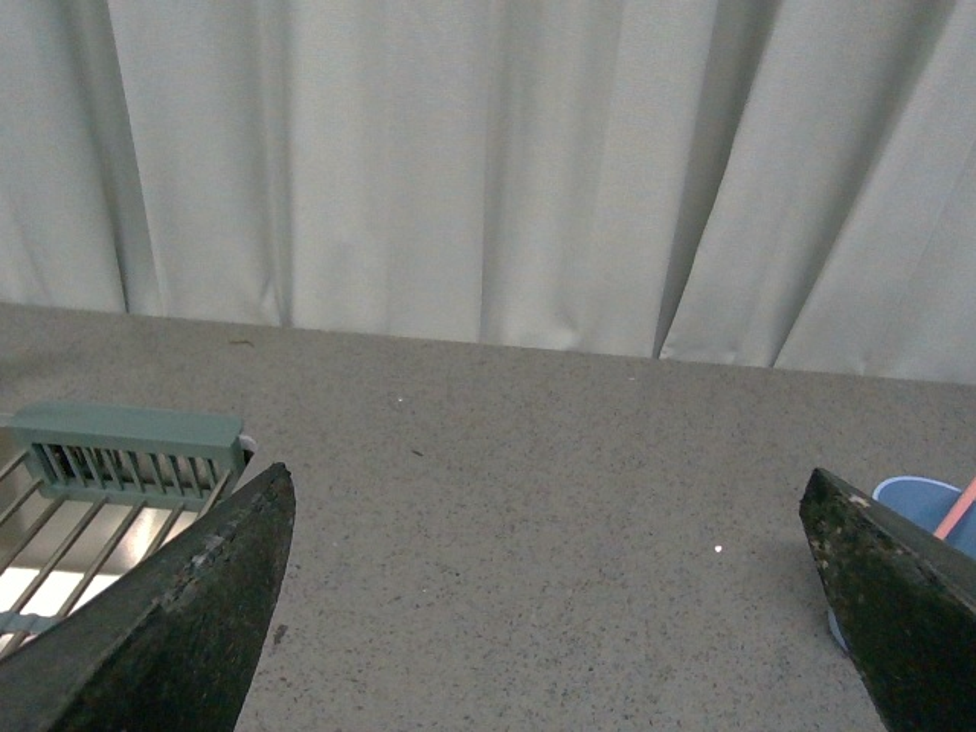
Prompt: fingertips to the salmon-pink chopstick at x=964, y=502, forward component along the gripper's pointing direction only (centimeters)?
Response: 18.6

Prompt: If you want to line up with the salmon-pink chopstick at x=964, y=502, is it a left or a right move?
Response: right

